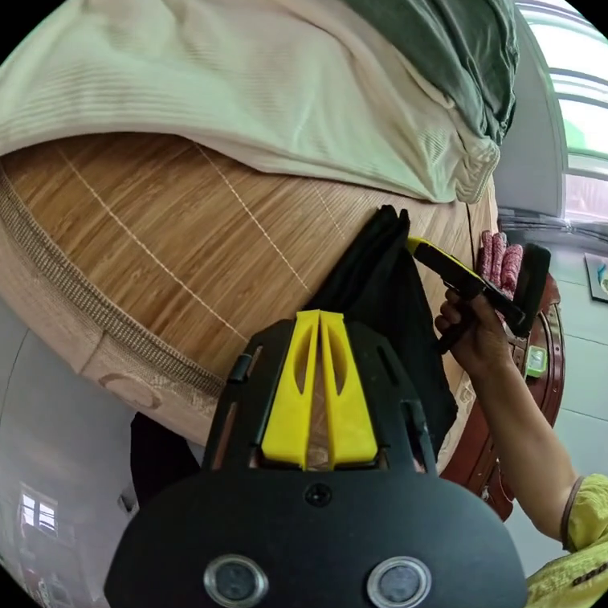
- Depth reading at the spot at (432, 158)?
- 0.315 meters
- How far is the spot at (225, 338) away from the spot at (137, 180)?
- 0.131 meters
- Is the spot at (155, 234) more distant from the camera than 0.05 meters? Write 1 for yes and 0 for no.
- 1
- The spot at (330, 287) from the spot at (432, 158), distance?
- 0.324 meters
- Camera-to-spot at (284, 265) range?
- 0.202 meters
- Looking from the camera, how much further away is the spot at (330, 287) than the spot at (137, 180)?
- 0.124 meters
